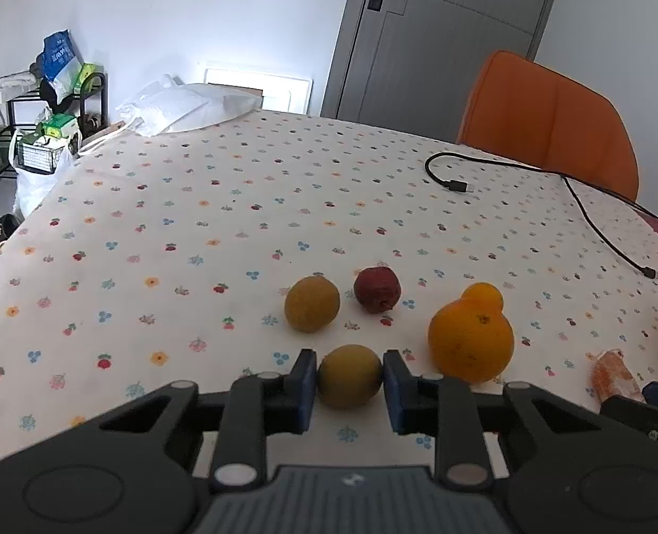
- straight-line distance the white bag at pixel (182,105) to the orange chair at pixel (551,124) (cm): 71.9
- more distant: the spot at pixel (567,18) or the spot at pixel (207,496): spot at pixel (567,18)
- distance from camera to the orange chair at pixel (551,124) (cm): 69.7
